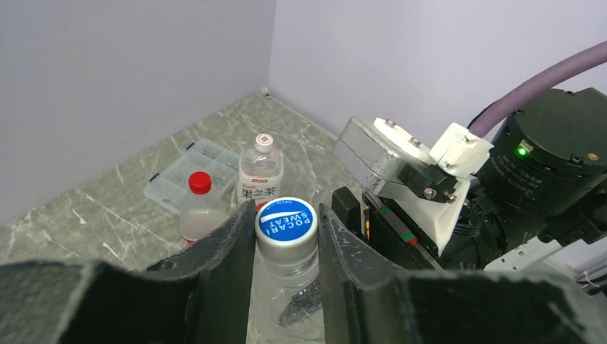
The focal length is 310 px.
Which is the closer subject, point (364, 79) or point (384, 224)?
point (384, 224)

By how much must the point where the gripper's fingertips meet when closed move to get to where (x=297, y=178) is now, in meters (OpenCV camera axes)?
(-0.007, -0.005, 0.633)

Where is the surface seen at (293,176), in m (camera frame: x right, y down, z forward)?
(-0.022, 0.007, 0.785)

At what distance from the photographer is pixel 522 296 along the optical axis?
0.032 metres

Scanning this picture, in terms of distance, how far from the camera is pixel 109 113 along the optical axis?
2.066ft

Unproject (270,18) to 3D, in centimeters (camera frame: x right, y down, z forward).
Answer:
(-8.9, -43.5, 86.1)

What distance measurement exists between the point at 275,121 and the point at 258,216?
2.609ft

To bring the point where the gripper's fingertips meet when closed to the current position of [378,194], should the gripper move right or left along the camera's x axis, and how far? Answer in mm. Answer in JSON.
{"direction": "right", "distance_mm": 43}

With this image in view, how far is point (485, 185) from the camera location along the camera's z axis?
203 mm

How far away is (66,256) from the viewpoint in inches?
21.97

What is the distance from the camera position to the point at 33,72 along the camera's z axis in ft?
1.593

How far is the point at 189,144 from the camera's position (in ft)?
2.610

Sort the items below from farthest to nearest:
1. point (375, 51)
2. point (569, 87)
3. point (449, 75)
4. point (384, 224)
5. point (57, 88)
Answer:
1. point (375, 51)
2. point (449, 75)
3. point (569, 87)
4. point (57, 88)
5. point (384, 224)

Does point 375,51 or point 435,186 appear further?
point 375,51

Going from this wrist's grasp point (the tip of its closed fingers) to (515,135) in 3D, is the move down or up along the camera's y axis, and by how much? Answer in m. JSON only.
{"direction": "up", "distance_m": 0.038}

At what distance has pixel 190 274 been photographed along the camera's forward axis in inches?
2.50

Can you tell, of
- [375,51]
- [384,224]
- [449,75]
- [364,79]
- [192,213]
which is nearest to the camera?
[384,224]

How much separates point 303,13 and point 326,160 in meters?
0.394

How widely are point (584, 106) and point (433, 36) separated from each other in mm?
570

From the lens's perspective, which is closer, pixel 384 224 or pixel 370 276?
pixel 370 276

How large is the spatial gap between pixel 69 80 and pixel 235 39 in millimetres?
399

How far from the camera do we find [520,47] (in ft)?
1.904

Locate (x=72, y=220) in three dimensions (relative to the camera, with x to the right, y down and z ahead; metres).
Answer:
(-0.456, 0.092, 0.607)

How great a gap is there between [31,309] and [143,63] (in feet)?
2.328

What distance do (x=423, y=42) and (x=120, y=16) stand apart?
605 millimetres

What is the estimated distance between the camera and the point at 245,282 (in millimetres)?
116

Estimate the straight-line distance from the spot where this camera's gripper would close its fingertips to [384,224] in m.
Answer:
0.068
